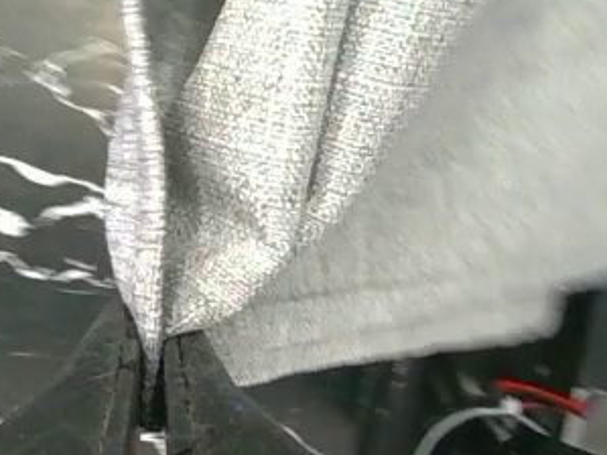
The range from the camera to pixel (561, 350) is 42.9cm.
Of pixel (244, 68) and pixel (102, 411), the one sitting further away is pixel (244, 68).
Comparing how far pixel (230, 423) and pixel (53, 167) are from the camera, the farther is pixel (53, 167).
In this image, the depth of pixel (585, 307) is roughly 42.7cm.
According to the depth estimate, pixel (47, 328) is 41.2cm from the camera.
